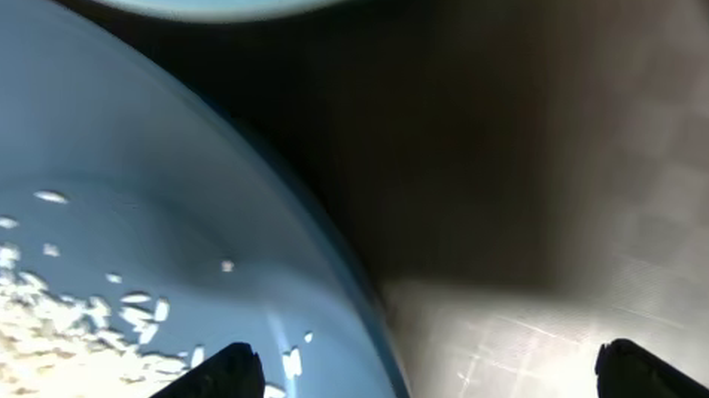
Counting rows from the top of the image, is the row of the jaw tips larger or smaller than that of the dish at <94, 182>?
larger
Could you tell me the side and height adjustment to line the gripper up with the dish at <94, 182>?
left 0.082 m and up 0.022 m
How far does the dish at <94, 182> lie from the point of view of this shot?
roughly 0.120 m
